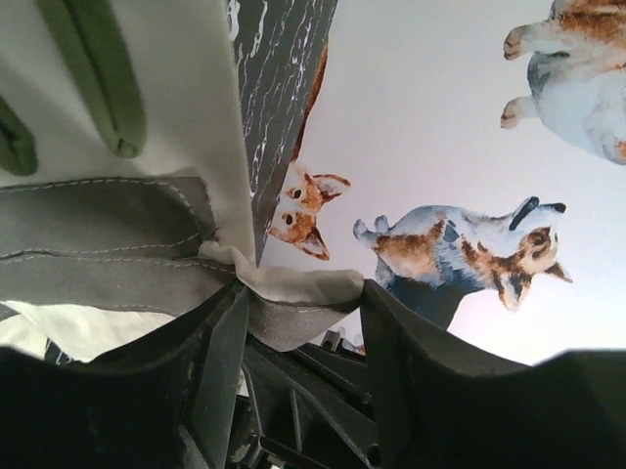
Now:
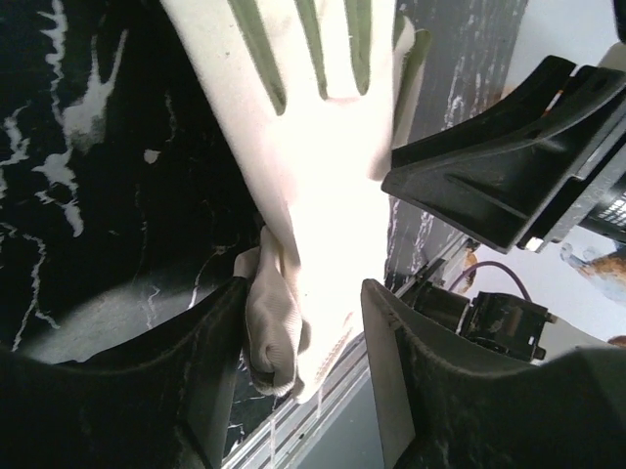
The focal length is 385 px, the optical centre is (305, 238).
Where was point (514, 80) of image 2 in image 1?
[304, 160]
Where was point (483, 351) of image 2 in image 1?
on the gripper
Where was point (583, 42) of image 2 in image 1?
[360, 140]
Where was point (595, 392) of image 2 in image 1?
on the gripper
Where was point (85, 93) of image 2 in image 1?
out of view
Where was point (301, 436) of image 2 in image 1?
out of view
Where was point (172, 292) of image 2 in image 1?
out of view
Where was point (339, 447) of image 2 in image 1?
out of view
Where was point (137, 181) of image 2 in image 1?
out of view
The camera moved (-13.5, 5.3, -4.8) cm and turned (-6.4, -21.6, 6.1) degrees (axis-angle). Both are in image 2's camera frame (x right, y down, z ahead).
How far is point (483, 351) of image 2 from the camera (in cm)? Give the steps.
Same point in image 1: it moves with the camera, so can't triangulate
Estimated depth ~ 7.8 cm
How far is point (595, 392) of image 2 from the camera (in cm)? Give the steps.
Same point in image 1: it moves with the camera, so can't triangulate
Estimated depth ~ 3.3 cm
